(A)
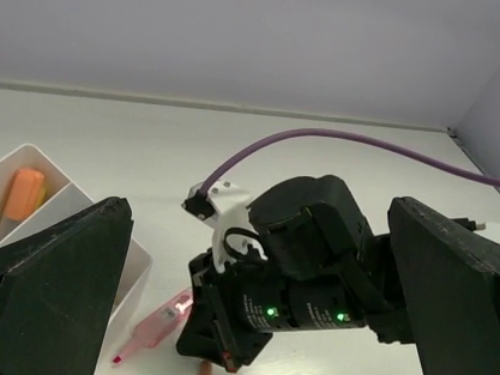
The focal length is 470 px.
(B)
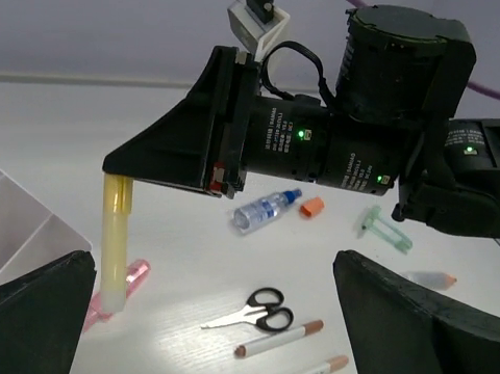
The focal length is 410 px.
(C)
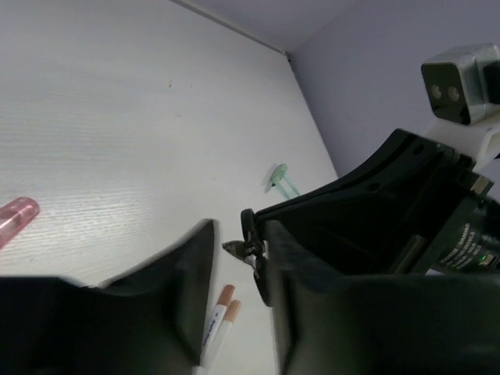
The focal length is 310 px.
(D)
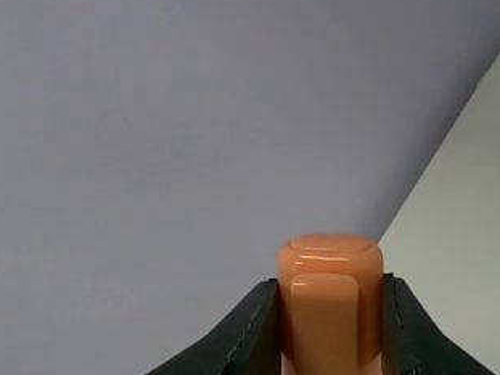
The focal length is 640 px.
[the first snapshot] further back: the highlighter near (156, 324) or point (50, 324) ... the highlighter near (156, 324)
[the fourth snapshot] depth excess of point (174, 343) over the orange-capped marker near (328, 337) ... 35 cm
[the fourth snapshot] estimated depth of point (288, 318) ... 13 cm
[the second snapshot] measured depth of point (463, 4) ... 88 cm
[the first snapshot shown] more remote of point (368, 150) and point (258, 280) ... point (368, 150)
